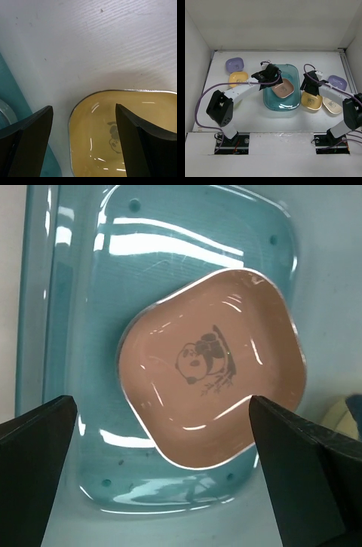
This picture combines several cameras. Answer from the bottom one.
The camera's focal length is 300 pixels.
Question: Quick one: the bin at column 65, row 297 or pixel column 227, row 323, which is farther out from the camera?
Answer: Pixel column 227, row 323.

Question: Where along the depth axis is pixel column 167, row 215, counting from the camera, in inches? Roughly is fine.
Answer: 9 in.

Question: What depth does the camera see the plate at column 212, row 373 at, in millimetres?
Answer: 267 mm.

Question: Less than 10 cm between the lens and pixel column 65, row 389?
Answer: No.

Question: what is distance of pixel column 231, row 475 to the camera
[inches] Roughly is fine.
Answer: 12 in.

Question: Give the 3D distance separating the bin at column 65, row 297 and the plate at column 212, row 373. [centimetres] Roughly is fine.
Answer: 14 cm.

